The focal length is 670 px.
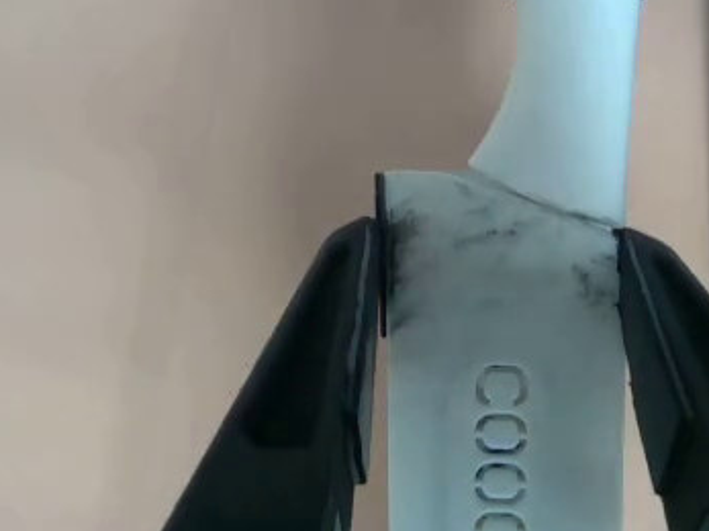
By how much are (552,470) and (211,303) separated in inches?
7.02

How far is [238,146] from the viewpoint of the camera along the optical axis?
29.0 centimetres

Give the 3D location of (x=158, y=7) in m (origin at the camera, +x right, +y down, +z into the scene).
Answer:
(-0.085, -0.115, 0.309)

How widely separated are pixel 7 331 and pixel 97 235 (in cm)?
4.8

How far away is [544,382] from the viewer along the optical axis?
11.9 centimetres

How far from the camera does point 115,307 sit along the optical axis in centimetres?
27.3

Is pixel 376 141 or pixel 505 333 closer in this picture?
pixel 505 333

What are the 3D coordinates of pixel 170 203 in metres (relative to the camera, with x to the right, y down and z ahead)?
(-0.073, -0.026, 0.284)

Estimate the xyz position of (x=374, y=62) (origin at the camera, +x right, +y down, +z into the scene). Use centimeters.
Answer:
(1.0, -9.0, 29.7)

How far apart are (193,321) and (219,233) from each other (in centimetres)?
3.7

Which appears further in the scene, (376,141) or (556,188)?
(376,141)

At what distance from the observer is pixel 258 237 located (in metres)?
0.277

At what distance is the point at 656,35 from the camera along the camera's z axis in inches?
11.32

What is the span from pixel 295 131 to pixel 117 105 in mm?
75

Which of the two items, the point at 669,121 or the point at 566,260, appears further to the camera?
the point at 669,121

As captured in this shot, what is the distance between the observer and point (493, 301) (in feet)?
0.394

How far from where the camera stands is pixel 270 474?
77mm

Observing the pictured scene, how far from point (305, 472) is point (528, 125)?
76mm

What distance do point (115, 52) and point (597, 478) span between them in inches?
10.65

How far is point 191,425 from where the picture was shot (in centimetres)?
25.8

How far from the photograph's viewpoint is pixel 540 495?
0.393 ft
